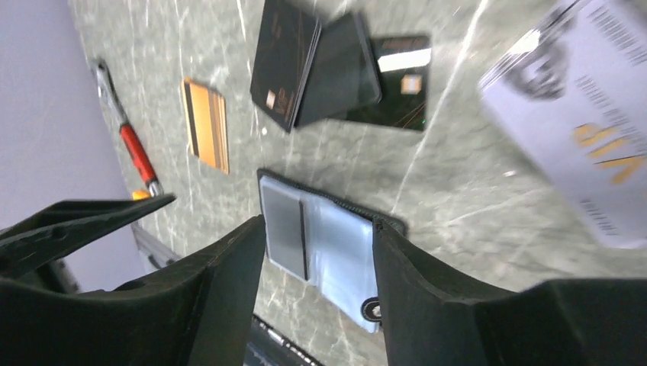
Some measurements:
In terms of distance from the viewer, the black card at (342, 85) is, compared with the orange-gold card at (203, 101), closer.
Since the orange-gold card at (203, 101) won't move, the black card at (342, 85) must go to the left in the image to meet it.
